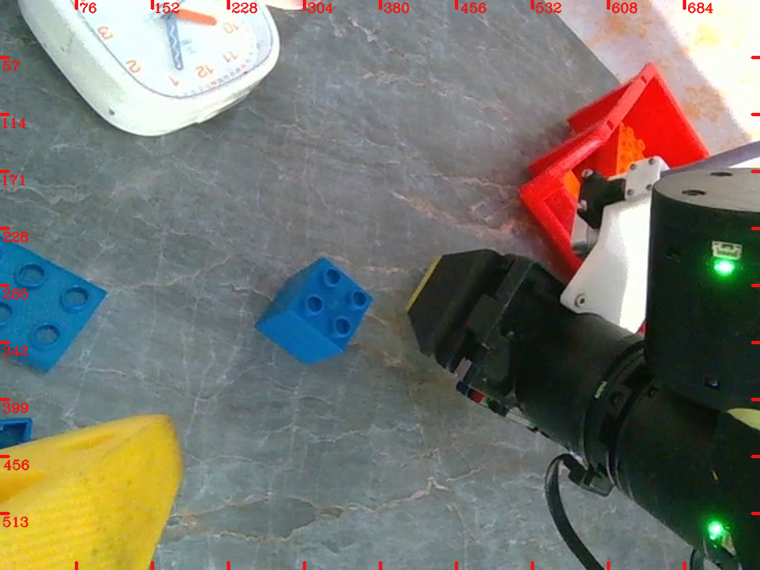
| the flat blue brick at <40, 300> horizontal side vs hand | Left |
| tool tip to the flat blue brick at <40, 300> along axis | 0.09 m |
